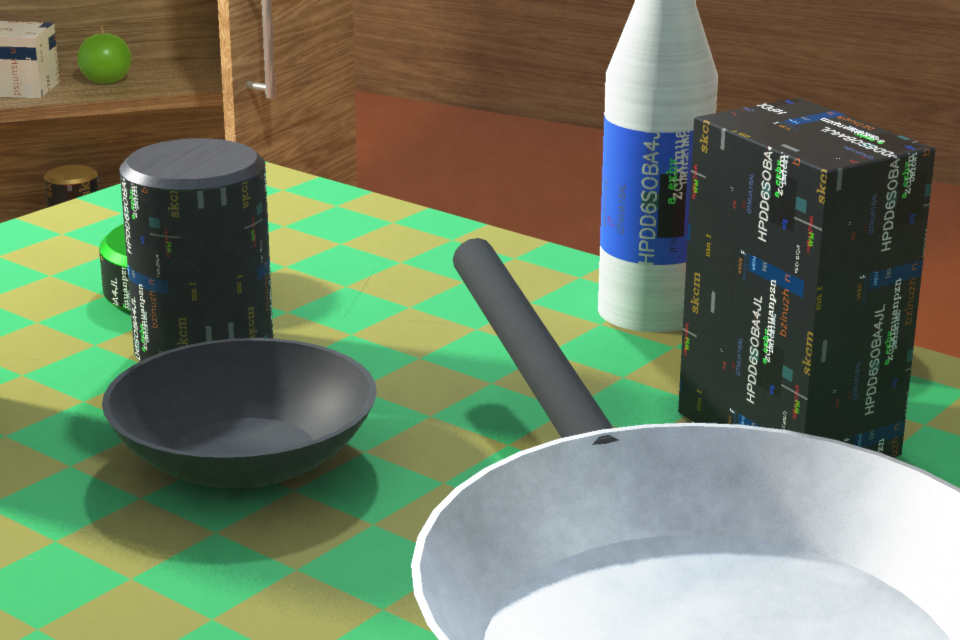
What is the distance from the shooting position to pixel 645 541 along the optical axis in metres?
0.777

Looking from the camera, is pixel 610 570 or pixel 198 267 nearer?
pixel 610 570

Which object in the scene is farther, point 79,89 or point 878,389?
point 79,89

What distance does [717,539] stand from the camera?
0.779 m

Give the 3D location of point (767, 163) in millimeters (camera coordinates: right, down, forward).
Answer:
(128, -70, 800)

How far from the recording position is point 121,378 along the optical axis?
2.808 ft

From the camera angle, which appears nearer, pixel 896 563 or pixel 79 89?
pixel 896 563

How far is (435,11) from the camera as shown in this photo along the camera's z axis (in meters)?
3.744

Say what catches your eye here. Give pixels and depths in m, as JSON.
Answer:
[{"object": "box", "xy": [803, 273], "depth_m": 0.794}, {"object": "bowl", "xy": [240, 409], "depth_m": 0.887}]

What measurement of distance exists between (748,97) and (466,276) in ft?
8.765

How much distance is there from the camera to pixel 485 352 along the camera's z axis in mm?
966

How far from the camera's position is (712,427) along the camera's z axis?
0.788 m

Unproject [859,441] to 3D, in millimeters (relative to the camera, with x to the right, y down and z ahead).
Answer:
(177, 57, 839)

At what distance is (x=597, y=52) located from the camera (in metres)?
3.603

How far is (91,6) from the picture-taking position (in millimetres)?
2241

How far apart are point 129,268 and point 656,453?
0.306m

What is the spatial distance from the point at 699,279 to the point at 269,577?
0.255 metres

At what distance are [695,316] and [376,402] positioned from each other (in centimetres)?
16.8
